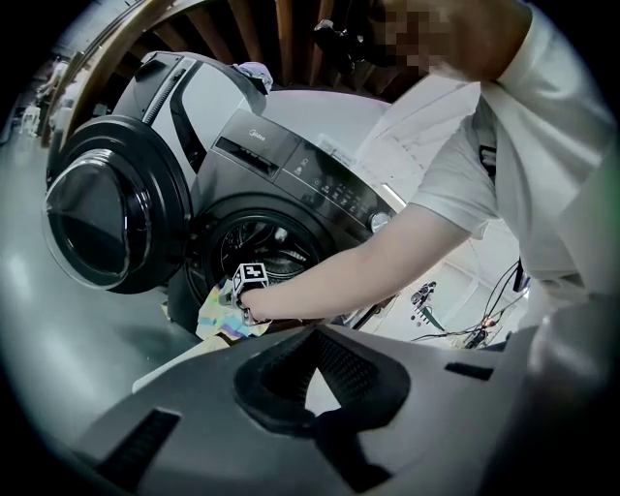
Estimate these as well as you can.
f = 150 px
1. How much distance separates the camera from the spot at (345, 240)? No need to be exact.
39 cm
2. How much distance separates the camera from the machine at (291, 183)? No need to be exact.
33 cm
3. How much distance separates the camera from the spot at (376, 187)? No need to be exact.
359 cm
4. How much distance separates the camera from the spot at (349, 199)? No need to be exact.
36 cm
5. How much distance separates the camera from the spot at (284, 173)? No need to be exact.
33 cm
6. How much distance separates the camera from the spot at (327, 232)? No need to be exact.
38 cm
